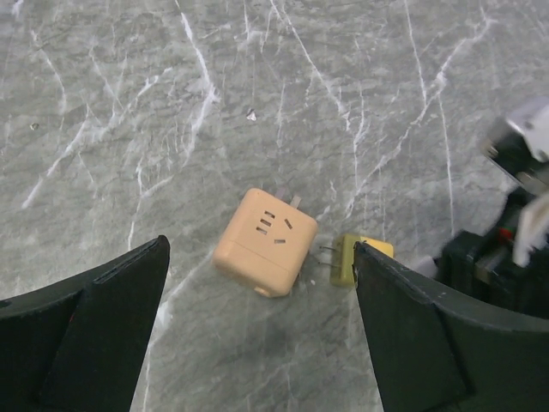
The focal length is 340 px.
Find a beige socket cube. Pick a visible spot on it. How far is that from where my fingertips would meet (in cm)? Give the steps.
Where the fingertips would meet: pixel (259, 248), depth ~ 14.9 cm
Beige socket cube: pixel (262, 249), depth ~ 22.0 cm
Forward = object depth - fingertip depth = 22.0 - 14.9 = 7.1 cm
Right of the fingertips ~ -0.1 cm
Down from the fingertips ~ 0.9 cm
Distance = sqrt(forward**2 + right**2 + down**2) = sqrt(7.1**2 + (-0.1)**2 + 0.9**2) = 7.2 cm
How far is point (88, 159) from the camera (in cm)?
26.8
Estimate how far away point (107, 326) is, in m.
0.096
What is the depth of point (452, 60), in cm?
39.6
